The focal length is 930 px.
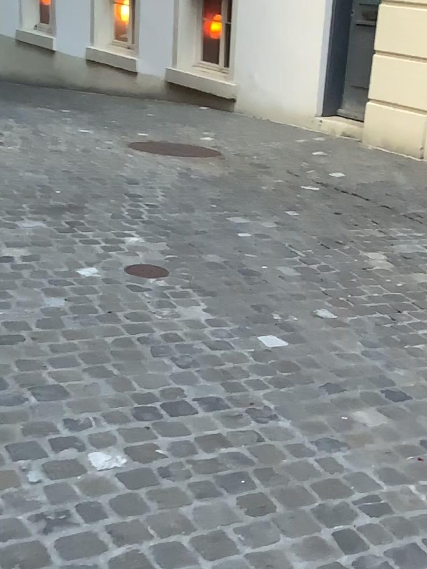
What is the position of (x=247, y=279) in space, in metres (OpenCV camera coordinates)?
(0.14, -0.02, 3.90)

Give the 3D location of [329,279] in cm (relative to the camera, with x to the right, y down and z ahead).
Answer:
(51, -2, 405)

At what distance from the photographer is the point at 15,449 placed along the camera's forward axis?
7.79 ft

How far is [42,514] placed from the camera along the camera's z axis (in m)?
2.12

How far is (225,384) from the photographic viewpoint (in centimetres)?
291

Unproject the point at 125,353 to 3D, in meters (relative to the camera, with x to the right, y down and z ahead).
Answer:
(-0.29, 0.23, 3.03)

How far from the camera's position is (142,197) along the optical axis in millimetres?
4933

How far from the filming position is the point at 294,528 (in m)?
2.19

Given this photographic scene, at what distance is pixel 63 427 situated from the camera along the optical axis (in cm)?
251

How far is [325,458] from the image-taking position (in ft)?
8.30

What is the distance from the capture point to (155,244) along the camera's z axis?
418 cm

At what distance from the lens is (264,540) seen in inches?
83.7
